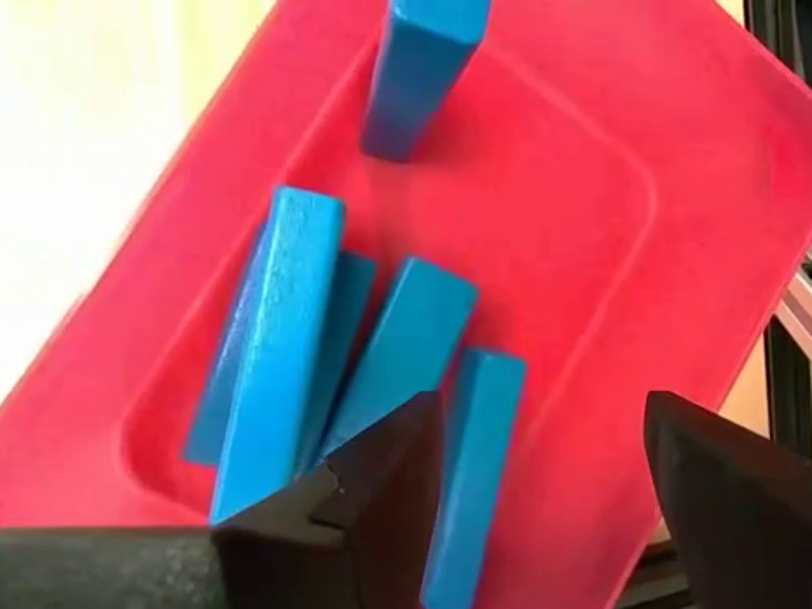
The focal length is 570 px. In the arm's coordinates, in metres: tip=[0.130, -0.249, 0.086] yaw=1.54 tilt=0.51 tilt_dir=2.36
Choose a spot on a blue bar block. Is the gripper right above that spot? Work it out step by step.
Blue bar block: pixel (491, 376)
Where the gripper would land: (457, 391)
Offset right in the image ≈ 0.010 m
Offset up in the image ≈ 0.004 m
Image right, in the arm's axes = (cos(yaw), sin(yaw)) = (cos(1.54), sin(1.54)) = (0.031, 1.000)
Image up, in the arm's axes = (-sin(yaw), cos(yaw)) = (-1.000, 0.031)
Move = offset right × image right + offset up × image up = 0.010 × (0.031, 1.000) + 0.004 × (-1.000, 0.031) = (-0.004, 0.010) m
New position = tip + move = (0.130, -0.249) + (-0.004, 0.010) = (0.126, -0.239) m
Distance to move = √((-0.004)² + 0.010²) = 0.011 m
Lined up (within 0.02 m)? 0.011 < 0.02, so yes
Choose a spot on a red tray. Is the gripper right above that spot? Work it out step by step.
Red tray: pixel (615, 189)
Where the gripper would land: (457, 391)
Offset right in the image ≈ 0.062 m
Offset up in the image ≈ 0.066 m
Image right, in the arm's axes = (cos(yaw), sin(yaw)) = (cos(1.54), sin(1.54)) = (0.031, 1.000)
Image up, in the arm's axes = (-sin(yaw), cos(yaw)) = (-1.000, 0.031)
Move = offset right × image right + offset up × image up = 0.062 × (0.031, 1.000) + 0.066 × (-1.000, 0.031) = (-0.064, 0.064) m
New position = tip + move = (0.130, -0.249) + (-0.064, 0.064) = (0.066, -0.185) m
Distance to move = √((-0.064)² + 0.064²) = 0.091 m
Lined up (within 0.02 m)? 0.091 ≥ 0.02, so no
